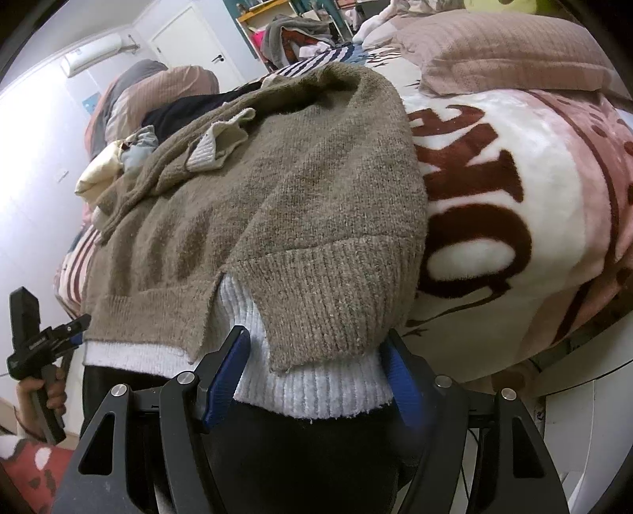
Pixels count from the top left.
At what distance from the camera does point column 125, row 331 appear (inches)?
Roughly 7.1 in.
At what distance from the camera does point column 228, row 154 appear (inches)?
Roughly 7.8 in.
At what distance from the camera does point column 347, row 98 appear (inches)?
Roughly 6.7 in.
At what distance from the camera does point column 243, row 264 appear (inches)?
Roughly 4.6 in.
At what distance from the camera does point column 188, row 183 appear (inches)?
Roughly 7.8 in.
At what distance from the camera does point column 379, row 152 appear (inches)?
Roughly 4.2 in.
